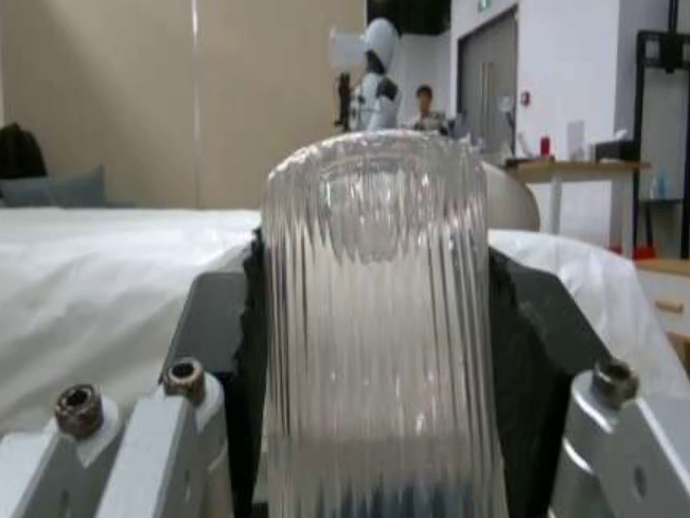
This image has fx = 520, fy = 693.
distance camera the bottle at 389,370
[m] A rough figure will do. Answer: 0.1
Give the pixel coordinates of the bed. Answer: 24,317
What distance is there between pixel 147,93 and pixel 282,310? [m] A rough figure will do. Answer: 3.8
